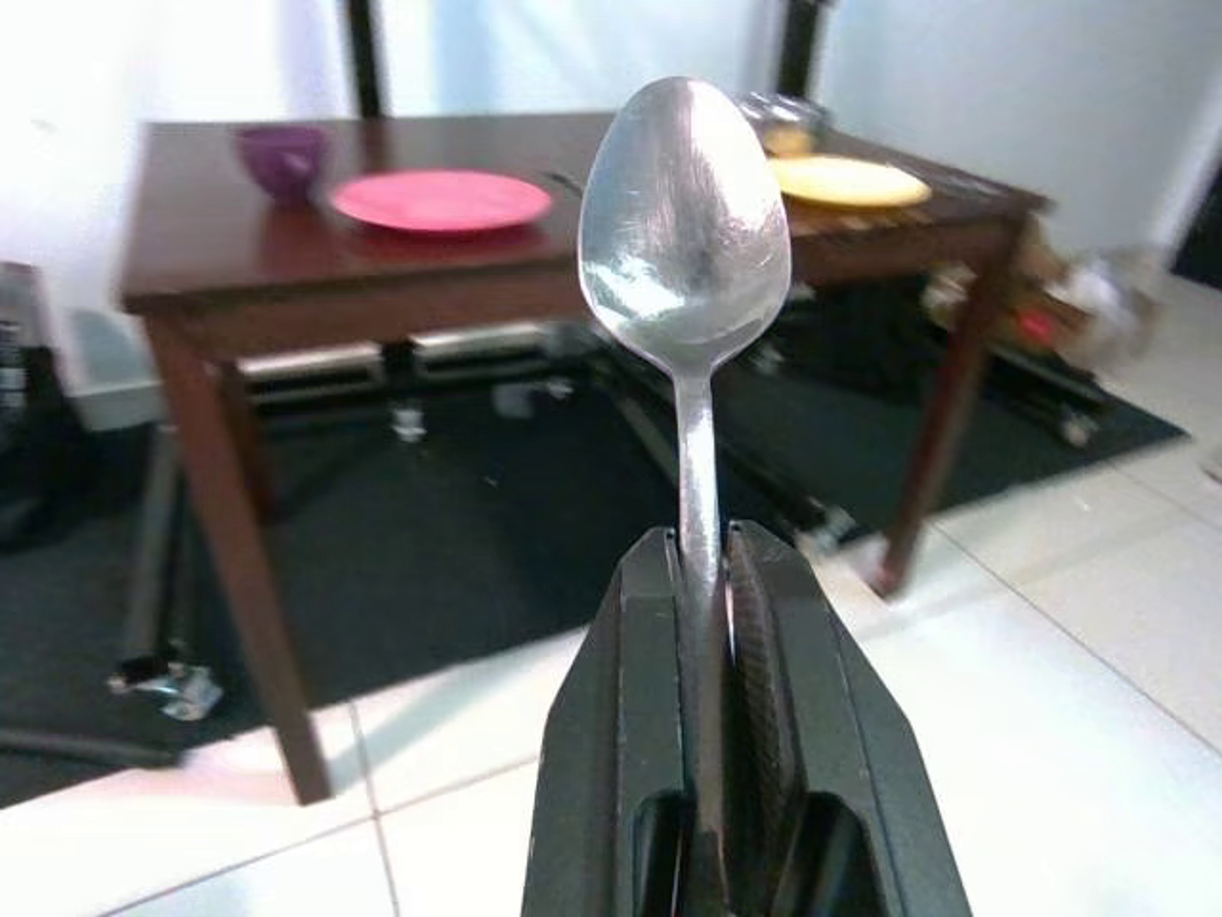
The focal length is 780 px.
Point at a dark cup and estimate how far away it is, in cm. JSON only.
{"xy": [281, 153], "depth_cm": 72.5}
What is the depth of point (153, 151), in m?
0.902
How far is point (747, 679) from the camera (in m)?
0.086
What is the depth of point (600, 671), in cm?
7.9
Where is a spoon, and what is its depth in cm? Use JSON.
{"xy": [684, 230], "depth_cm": 12.9}
